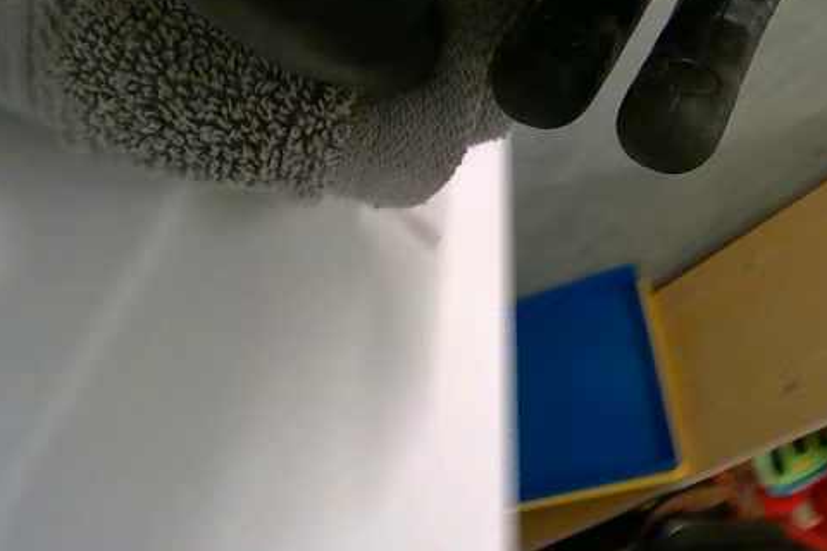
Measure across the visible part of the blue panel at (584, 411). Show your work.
Real span ≈ 29.3 cm
Edge pixels: (557, 287), (601, 486)
Apparent span = √((601 − 557)² + (486 − 287)²) = 204 px
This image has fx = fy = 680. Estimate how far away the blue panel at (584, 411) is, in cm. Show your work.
Depth = focal length × real span / apparent span = 680 × 29.3 / 204 = 97.7 cm
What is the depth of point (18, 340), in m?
0.158
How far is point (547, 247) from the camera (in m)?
0.996
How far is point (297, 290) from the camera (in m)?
0.226
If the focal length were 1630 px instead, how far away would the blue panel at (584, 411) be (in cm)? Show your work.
Depth = focal length × real span / apparent span = 1630 × 29.3 / 204 = 234.1 cm
